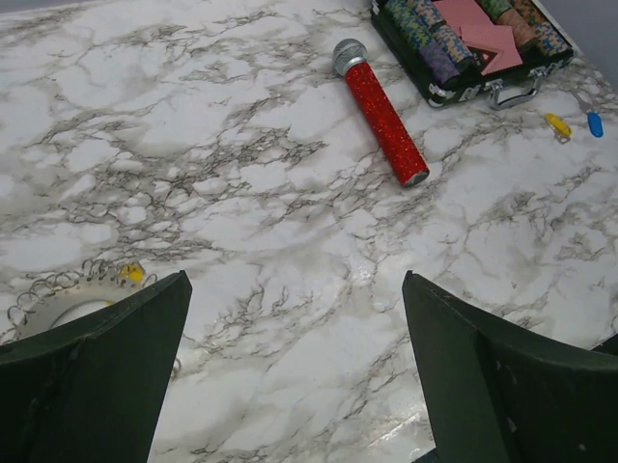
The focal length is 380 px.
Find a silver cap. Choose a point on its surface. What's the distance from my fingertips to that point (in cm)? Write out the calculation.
Where the fingertips would meet: pixel (295, 283), depth ≈ 14.9 cm
Silver cap: pixel (350, 55), depth ≈ 52.7 cm
Ahead = object depth - fingertip depth = 52.7 - 14.9 = 37.8 cm
Right of the fingertips ≈ 6.0 cm
Down from the fingertips ≈ -27.2 cm
Distance = √(ahead² + right² + down²) = √(37.8² + 6.0² + (-27.2)²) = 47.0 cm
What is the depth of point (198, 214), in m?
0.44
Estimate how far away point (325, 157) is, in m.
0.50
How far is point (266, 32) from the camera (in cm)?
57.3
